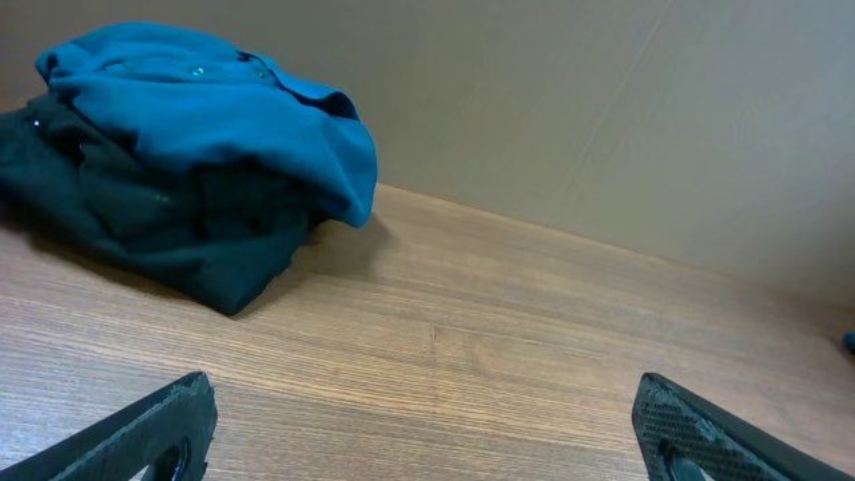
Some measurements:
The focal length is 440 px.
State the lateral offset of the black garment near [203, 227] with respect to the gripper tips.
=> left 17 cm
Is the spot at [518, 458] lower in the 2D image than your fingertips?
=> yes
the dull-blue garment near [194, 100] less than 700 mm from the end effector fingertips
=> yes
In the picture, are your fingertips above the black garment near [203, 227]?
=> no
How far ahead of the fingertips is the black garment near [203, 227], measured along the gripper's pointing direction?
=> 22 cm
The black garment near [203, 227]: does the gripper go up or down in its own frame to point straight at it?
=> down
